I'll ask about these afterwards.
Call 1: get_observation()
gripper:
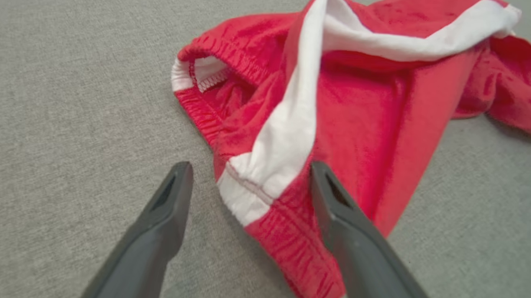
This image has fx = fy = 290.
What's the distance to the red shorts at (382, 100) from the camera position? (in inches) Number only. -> 6.3
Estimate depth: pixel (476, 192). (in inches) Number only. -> 7.1
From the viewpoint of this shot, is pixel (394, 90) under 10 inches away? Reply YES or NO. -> YES.
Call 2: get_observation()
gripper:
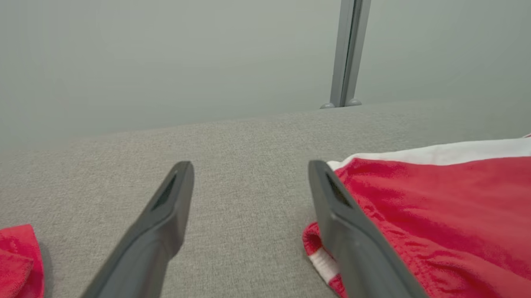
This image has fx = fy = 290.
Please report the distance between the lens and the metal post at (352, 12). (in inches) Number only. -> 24.5
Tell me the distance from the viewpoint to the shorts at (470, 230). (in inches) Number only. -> 7.0
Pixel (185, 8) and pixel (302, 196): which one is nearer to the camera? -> pixel (302, 196)
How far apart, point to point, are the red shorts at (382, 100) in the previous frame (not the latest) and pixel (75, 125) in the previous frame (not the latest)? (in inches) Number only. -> 6.6
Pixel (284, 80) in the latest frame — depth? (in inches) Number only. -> 26.2
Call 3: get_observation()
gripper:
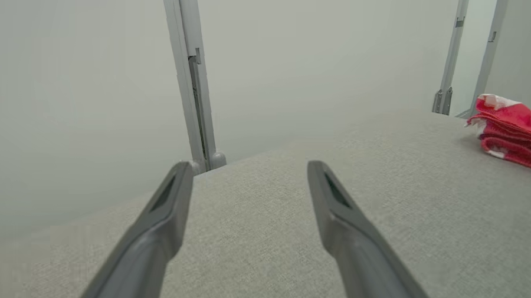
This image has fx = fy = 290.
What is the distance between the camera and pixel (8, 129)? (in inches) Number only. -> 18.9
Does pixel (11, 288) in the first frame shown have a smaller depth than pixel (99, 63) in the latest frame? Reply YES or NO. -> YES.
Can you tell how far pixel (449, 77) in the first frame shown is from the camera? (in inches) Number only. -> 6.2
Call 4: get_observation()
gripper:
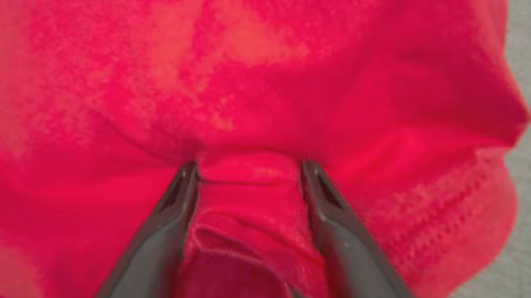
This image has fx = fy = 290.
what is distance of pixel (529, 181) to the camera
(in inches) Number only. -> 3.9
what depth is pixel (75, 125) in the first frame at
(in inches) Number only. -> 6.0
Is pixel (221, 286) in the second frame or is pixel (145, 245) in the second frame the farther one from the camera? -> pixel (221, 286) in the second frame
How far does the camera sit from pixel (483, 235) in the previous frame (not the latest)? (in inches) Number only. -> 10.8
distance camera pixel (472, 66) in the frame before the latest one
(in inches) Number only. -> 41.1
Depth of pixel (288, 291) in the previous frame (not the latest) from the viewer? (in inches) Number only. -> 9.0
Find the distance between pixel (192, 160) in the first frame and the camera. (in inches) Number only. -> 6.0
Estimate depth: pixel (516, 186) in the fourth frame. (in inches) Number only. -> 3.8
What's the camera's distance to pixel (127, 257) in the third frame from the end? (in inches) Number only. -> 2.5
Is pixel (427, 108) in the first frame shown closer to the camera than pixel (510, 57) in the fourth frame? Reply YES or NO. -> NO.
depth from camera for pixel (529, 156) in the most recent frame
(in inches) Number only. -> 4.0
